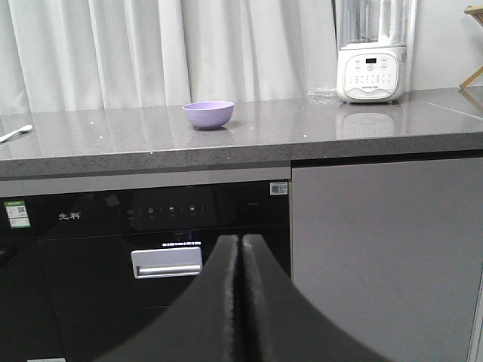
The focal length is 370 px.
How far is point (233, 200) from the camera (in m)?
0.849
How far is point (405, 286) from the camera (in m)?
0.907
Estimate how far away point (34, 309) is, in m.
0.928
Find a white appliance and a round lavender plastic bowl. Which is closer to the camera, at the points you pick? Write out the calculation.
White appliance: pixel (370, 64), depth ≈ 110.9 cm
Round lavender plastic bowl: pixel (210, 115), depth ≈ 90.9 cm
Comparison: 90.9 < 110.9
Closer: round lavender plastic bowl
